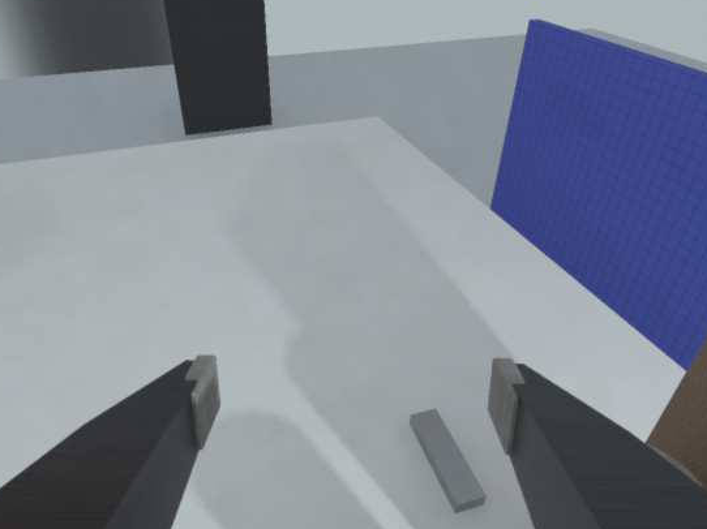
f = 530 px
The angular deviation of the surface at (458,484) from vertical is 90°.
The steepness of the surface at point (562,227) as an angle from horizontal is 90°.
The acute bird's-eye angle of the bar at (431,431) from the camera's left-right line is 71°.
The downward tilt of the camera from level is 36°.
